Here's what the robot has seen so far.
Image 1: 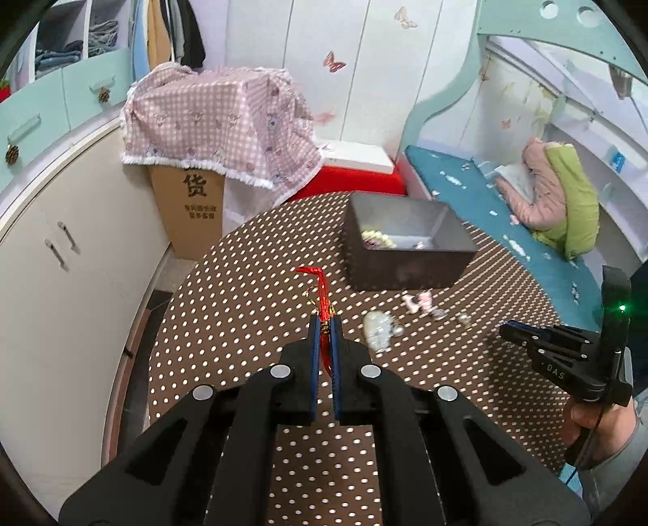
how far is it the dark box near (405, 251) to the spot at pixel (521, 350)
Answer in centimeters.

21.8 centimeters

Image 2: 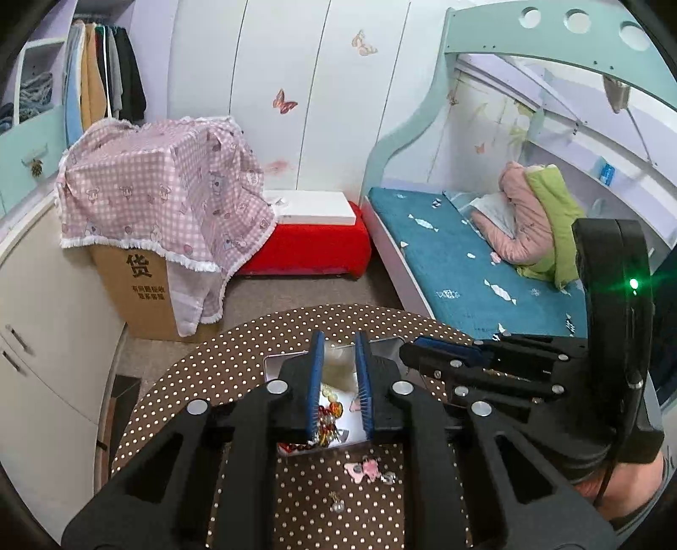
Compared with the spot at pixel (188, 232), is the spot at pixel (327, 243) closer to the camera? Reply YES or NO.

NO

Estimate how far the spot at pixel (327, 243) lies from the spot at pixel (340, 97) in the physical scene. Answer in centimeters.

76.1 centimeters

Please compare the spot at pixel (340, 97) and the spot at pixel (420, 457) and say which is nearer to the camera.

the spot at pixel (420, 457)

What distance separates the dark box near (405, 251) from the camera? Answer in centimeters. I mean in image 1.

22.9 centimeters

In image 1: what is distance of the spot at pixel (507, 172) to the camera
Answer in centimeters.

108.9 centimeters

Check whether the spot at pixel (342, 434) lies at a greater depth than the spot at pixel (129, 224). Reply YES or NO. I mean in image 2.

NO

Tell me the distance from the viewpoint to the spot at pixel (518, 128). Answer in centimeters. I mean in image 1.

116.3 centimeters

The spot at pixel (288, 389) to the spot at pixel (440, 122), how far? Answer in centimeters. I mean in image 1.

166.1 centimeters

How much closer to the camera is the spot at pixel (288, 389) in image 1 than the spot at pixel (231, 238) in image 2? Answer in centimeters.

101.2 centimeters

